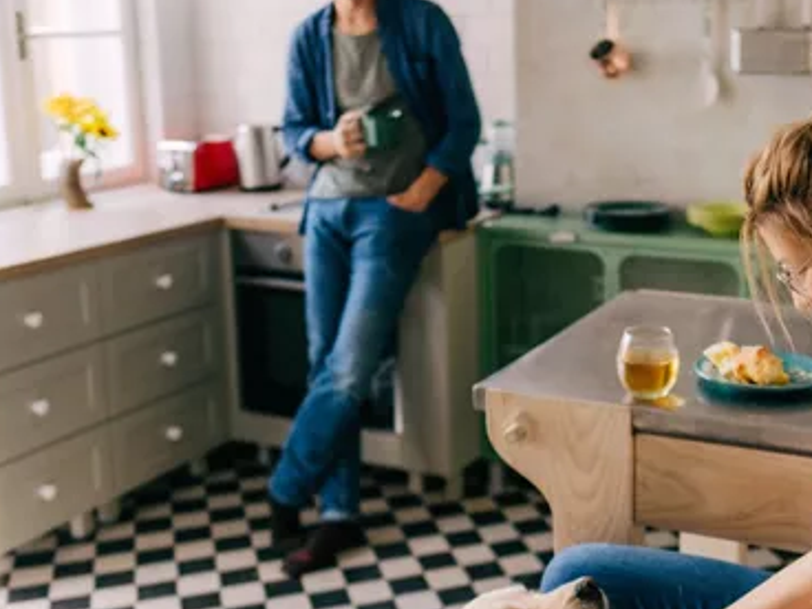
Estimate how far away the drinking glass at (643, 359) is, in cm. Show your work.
Endpoints: (647, 326), (647, 401)
True size ≈ 10.7 cm
Size in the image = 401 - 326 = 75 px
Focal length ≈ 1340 px
Depth = focal length × true size / size in the image = 1340 × 10.7 / 75 = 191.2 cm
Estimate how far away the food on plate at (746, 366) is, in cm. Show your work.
Endpoints: (704, 358), (785, 368)
True size ≈ 11.8 cm
Size in the image = √((785 - 704)² + (368 - 358)²) = 82 px
Depth = focal length × true size / size in the image = 1340 × 11.8 / 82 = 192.8 cm
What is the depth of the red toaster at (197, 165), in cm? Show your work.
Endpoints: (156, 167), (237, 163)
True size ≈ 28.0 cm
Size in the image = √((237 - 156)² + (167 - 163)²) = 81 px
Depth = focal length × true size / size in the image = 1340 × 28.0 / 81 = 463.2 cm
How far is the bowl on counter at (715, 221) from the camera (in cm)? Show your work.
Endpoints: (686, 219), (744, 219)
True size ≈ 17.0 cm
Size in the image = 744 - 686 = 58 px
Depth = focal length × true size / size in the image = 1340 × 17.0 / 58 = 392.8 cm
